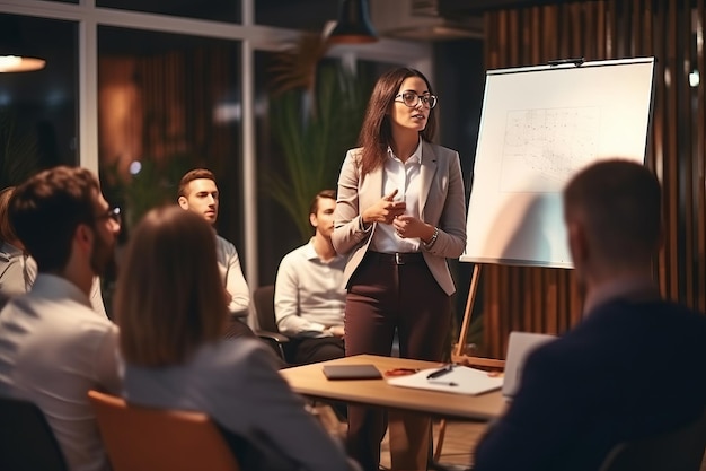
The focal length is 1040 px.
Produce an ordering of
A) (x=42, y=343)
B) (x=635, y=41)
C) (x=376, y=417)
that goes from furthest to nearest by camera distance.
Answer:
1. (x=635, y=41)
2. (x=376, y=417)
3. (x=42, y=343)

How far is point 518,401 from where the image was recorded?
6.59ft

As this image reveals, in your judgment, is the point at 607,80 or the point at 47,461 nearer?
the point at 47,461

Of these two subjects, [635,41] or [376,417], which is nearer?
[376,417]

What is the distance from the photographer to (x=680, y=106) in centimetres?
595

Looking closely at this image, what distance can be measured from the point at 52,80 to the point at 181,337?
424cm

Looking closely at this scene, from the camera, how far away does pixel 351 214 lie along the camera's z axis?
13.8ft

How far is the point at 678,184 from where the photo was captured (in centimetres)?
593

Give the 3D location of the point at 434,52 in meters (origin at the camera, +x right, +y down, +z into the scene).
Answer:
(0.64, -1.43, 8.12)

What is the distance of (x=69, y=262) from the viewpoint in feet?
8.43

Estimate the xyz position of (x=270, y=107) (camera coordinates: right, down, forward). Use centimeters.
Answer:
(-56, -86, 697)

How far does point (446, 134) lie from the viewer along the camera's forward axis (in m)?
8.05

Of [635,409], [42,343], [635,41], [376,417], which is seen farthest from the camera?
[635,41]

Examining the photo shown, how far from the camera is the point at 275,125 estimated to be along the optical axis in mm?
6914

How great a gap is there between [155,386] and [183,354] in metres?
0.10

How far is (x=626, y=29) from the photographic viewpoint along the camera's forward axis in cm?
601

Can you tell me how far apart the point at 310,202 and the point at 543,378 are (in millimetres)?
4946

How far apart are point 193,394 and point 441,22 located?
216 inches

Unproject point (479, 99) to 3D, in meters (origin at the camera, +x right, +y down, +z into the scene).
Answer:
(0.96, -1.02, 7.83)

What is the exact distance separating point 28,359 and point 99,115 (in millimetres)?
4043

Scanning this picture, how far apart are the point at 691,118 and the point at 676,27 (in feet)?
1.69

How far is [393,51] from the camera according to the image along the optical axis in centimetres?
786

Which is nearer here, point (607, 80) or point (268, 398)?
point (268, 398)
